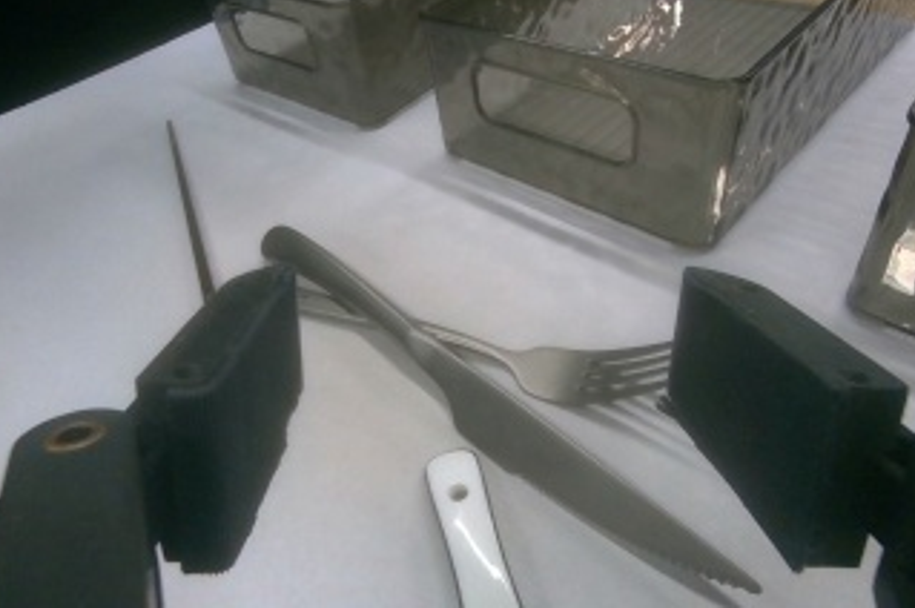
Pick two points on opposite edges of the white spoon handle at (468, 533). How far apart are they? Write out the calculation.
Actual size ~ 1.5 cm
Opposite edges: (444, 541), (494, 526)
Apparent size = sqrt((494 - 444)**2 + (541 - 526)**2) = 52 px
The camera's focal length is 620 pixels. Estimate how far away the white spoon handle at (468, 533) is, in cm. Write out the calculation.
Depth = focal length * actual size / apparent size = 620 * 1.5 / 52 = 17.9 cm
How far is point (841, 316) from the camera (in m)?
0.221
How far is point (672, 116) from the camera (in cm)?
22.0
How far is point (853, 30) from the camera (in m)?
0.274
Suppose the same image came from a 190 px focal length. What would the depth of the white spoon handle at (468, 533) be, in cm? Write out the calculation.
Depth = focal length * actual size / apparent size = 190 * 1.5 / 52 = 5.5 cm
